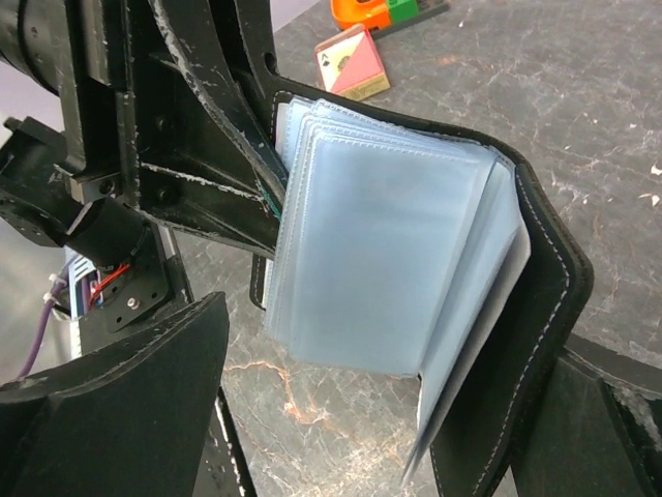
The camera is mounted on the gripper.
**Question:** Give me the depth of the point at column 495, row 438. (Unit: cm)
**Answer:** 10.1 centimeters

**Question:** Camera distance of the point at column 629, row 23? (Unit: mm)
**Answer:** 374 millimeters

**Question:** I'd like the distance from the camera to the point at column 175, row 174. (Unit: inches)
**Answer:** 6.7 inches

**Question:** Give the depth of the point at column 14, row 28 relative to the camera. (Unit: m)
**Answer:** 0.173 meters

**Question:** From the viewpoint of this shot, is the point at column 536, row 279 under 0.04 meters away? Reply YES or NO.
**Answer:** NO

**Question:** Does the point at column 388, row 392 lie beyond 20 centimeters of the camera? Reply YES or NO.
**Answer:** YES

